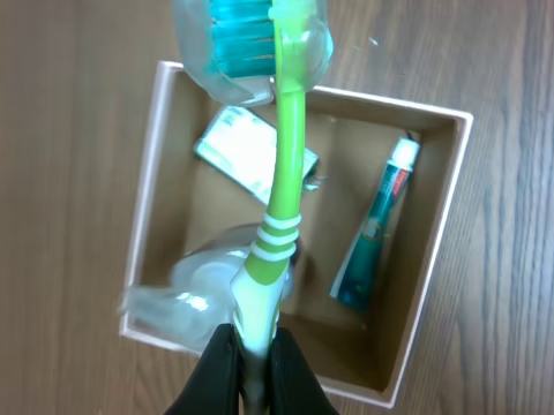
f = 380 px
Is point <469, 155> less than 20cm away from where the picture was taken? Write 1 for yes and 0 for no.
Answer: 0
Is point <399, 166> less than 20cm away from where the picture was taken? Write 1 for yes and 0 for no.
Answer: 0
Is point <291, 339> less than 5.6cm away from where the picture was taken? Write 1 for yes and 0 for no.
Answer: 0
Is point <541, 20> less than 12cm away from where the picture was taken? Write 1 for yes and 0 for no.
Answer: 0
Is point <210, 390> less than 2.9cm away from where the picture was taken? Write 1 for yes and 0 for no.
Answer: 0
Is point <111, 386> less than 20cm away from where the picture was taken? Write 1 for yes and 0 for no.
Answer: 0
